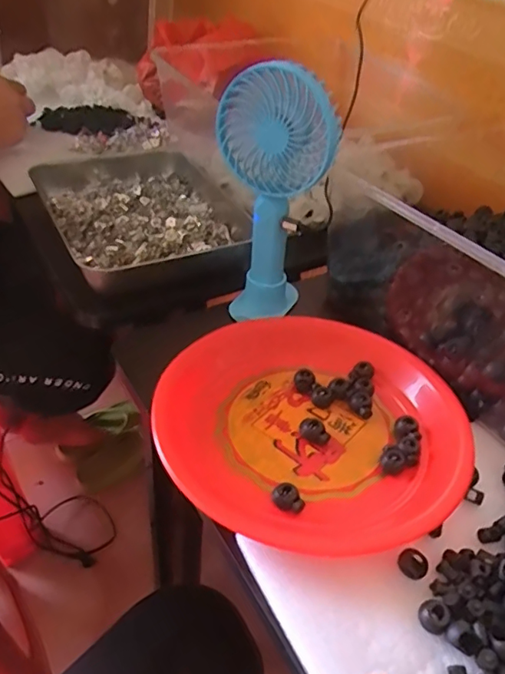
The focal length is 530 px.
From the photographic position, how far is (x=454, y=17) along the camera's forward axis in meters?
0.633

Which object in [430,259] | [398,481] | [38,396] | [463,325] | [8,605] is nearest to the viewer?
[398,481]

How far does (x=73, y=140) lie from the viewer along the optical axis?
752 millimetres

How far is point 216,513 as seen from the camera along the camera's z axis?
0.335 meters

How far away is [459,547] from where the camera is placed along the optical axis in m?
0.345

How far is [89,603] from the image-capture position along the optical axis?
3.374 feet

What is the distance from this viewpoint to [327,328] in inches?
18.64

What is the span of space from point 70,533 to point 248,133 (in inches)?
37.24

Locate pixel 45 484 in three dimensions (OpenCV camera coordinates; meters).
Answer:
(-0.448, 0.319, 1.157)

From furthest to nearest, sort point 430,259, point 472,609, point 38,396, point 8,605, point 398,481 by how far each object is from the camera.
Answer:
point 8,605 > point 38,396 > point 430,259 > point 398,481 > point 472,609

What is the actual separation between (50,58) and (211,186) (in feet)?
1.682

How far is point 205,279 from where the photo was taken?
0.556 metres

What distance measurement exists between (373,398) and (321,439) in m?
0.070

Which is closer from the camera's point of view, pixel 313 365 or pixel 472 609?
pixel 472 609

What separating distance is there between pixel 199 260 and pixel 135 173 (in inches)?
9.22

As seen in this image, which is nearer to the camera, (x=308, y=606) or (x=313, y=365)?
(x=308, y=606)

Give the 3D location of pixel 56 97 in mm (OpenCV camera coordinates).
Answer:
(-318, -389, 866)

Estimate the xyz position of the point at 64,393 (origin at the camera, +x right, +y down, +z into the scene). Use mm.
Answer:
(-282, 85, 802)

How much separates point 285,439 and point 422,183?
1.505 feet

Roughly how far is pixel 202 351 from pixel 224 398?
4.6 cm

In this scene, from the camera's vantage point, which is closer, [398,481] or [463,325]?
[398,481]

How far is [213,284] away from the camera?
1.856 feet

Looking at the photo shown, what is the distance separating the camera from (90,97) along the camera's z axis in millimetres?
899
